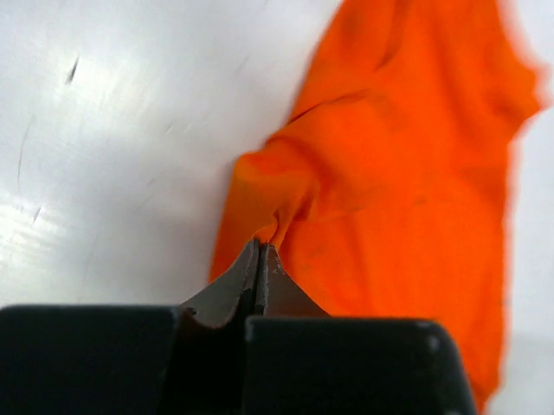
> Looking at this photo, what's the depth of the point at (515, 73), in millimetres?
about 368 millimetres
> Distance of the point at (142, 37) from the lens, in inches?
about 8.6 inches
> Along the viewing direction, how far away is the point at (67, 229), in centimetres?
about 22.1 centimetres
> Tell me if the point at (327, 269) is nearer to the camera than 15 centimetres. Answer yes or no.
no
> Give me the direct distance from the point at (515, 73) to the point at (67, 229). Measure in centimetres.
about 45.7 centimetres
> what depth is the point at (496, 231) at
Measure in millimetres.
about 421 millimetres
